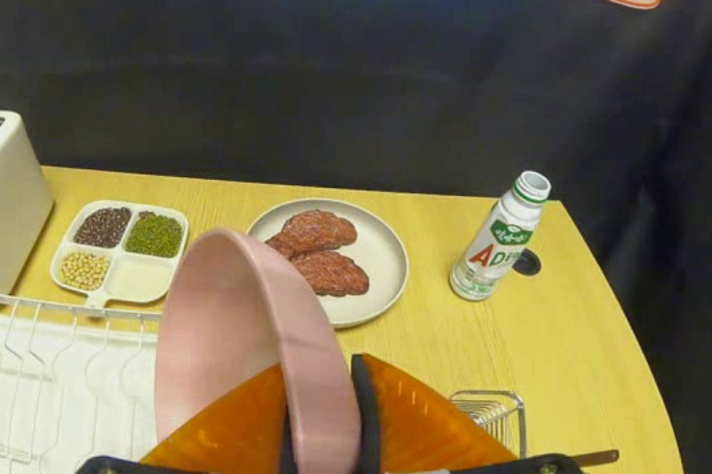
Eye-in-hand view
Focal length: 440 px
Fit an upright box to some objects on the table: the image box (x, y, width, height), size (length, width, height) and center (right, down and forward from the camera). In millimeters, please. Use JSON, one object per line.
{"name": "white divided plate", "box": [249, 199, 161, 130], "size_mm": [186, 138, 25], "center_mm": [-17, 35, 527]}

